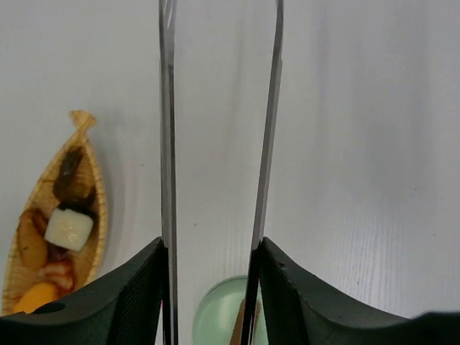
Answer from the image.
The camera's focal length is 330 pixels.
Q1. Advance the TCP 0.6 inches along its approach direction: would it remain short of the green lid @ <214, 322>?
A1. Yep

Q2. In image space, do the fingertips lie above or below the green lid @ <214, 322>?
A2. Above

